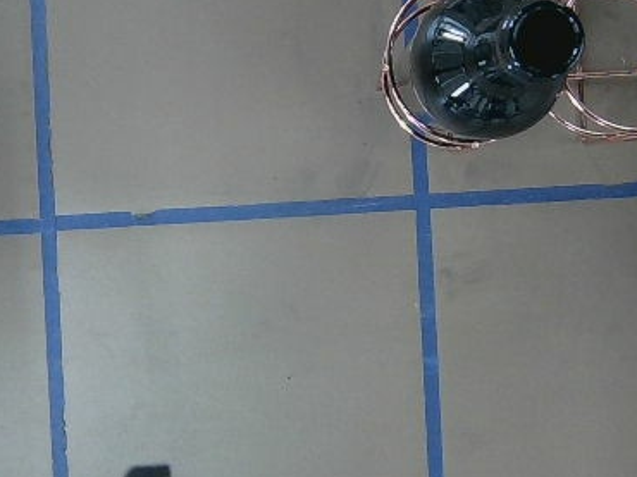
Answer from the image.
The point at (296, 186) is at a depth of twenty-one inches.
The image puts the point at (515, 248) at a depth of twenty inches.
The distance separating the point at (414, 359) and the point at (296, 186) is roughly five inches.
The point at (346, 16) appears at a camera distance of twenty inches.
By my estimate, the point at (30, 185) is twenty-one inches from the camera.
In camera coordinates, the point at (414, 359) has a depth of twenty-one inches.
